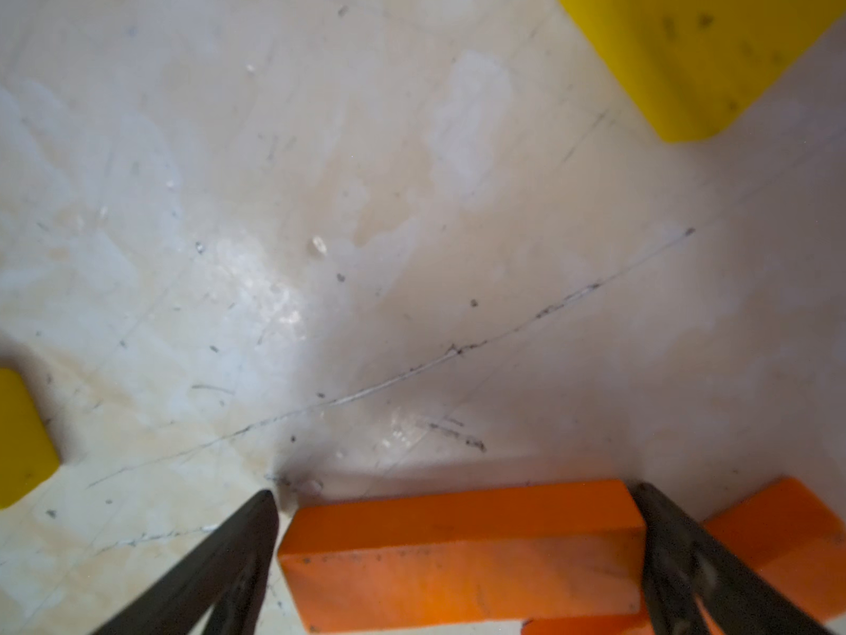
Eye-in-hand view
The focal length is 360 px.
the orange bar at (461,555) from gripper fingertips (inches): 0.5
